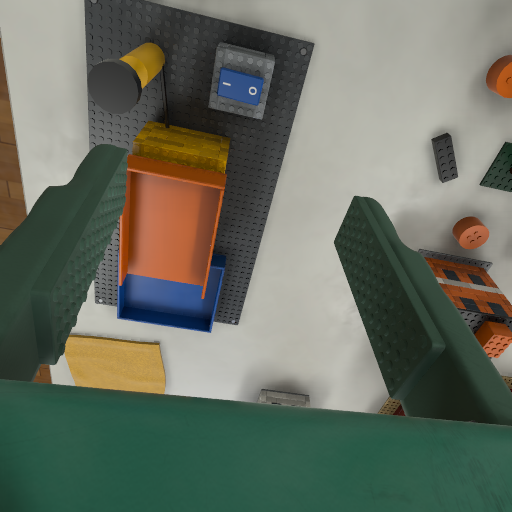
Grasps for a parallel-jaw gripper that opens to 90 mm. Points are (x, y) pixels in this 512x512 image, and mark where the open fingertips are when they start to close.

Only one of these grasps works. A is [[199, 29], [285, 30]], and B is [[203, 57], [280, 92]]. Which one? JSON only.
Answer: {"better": "B", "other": "slips"}

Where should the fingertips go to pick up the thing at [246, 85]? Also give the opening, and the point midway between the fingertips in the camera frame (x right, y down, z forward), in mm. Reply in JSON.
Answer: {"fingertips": [[201, 70], [280, 89]], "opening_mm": 70, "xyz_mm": [-13, -154, 340]}

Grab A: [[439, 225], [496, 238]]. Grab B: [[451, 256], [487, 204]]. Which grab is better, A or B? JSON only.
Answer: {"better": "A", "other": "blocked"}

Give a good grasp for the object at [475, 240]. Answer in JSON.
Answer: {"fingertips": [[442, 225], [495, 236]]}

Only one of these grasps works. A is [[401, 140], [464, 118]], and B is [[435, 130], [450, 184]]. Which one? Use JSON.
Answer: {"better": "B", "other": "misses"}

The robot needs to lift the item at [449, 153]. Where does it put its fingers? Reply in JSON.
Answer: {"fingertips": [[424, 165], [463, 150]]}

